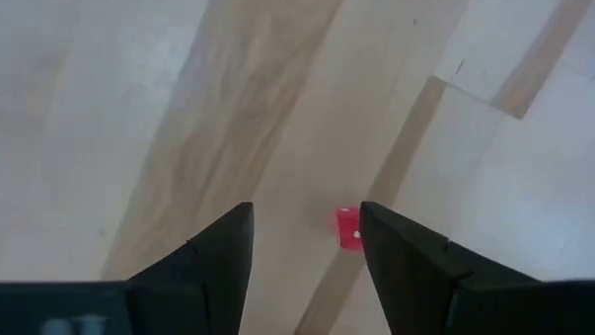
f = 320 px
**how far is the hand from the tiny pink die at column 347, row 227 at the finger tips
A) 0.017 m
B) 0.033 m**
B)

